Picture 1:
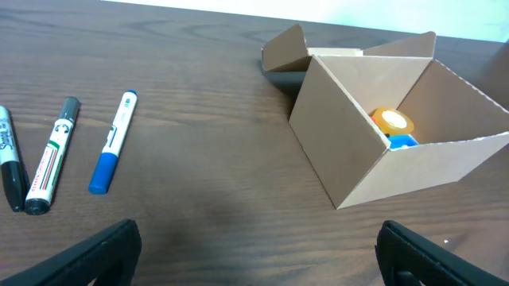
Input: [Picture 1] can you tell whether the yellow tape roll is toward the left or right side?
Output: Right
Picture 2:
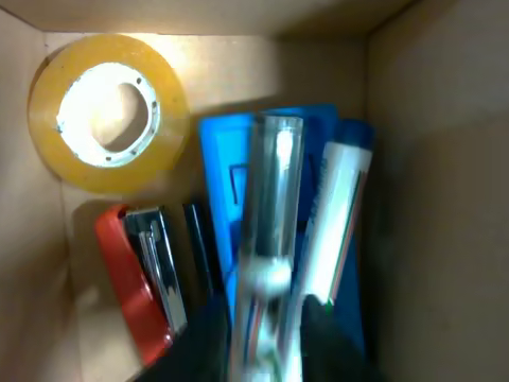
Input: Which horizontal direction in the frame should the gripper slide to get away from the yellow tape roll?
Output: Right
